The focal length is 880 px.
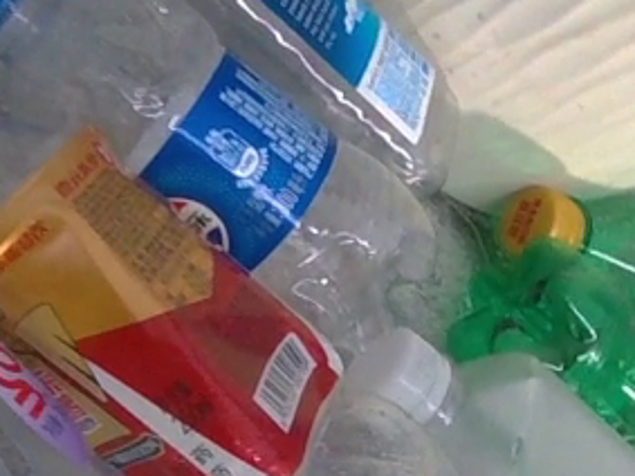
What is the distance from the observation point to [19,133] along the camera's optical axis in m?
0.19

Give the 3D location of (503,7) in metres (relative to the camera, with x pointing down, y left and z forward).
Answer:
(-0.075, -0.060, 0.291)

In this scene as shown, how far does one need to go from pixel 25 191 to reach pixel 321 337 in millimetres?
84

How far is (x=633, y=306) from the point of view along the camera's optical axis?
32.4cm

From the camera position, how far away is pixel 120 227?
191mm

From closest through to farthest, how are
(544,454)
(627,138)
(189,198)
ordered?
(189,198)
(544,454)
(627,138)

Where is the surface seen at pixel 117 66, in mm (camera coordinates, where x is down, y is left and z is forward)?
(-44, 51, 220)

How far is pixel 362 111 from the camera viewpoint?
0.27 metres

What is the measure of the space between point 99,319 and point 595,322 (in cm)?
18.5

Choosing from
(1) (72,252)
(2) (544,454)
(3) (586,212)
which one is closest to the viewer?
(1) (72,252)

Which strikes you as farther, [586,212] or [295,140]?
[586,212]

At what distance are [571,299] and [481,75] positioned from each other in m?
0.08

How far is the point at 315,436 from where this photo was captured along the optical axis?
0.685 ft

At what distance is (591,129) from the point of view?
31.8cm

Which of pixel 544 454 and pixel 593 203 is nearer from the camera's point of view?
pixel 544 454

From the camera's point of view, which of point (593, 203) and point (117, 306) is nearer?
point (117, 306)

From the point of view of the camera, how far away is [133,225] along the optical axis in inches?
7.61

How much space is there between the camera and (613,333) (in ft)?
1.01

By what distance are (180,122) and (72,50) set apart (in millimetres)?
33

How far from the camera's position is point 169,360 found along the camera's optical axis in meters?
0.19

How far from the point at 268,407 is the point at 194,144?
69 millimetres

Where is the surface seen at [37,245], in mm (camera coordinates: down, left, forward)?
(2, 60, 182)

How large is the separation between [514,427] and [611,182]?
0.13 m
